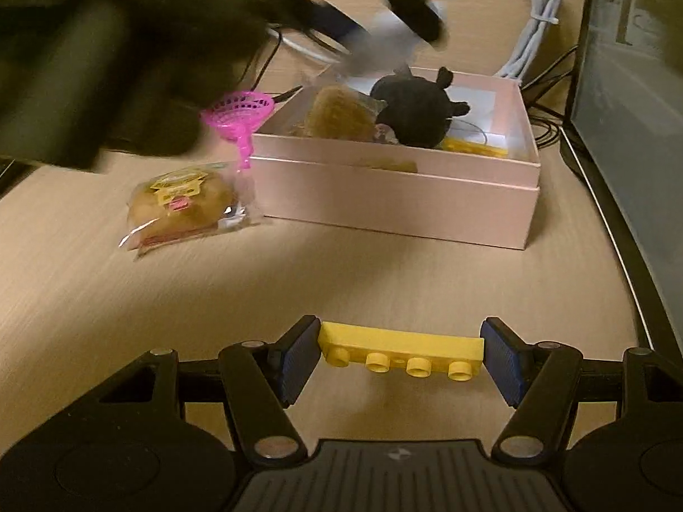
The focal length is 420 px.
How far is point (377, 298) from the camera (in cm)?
25.0
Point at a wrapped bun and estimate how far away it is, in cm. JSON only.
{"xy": [185, 206], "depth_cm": 27.1}
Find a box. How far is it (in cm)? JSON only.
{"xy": [394, 196], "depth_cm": 28.0}
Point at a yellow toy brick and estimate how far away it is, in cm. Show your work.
Position in the image: (400, 348)
Endpoints: (398, 369), (402, 331)
Span in pixels = √((402 − 398)² + (369 − 331)²) = 38 px
True span ≈ 1.2 cm
Depth = focal length × true span / span in pixels = 420 × 1.2 / 38 = 13.3 cm
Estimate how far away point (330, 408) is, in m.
0.191
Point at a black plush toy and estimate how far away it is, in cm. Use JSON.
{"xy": [416, 113], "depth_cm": 37.2}
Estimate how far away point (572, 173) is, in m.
0.385
